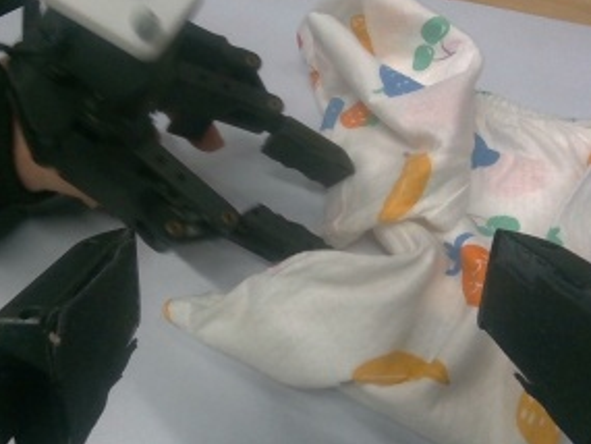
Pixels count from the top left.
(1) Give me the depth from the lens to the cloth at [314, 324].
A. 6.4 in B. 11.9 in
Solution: A
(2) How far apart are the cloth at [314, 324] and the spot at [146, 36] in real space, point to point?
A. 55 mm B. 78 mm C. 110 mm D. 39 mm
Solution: C
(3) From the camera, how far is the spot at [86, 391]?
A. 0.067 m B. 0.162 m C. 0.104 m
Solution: A
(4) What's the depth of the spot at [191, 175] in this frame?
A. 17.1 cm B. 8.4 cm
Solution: A
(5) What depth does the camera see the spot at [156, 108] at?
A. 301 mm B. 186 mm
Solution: B
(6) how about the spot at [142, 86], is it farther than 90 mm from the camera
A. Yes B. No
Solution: A
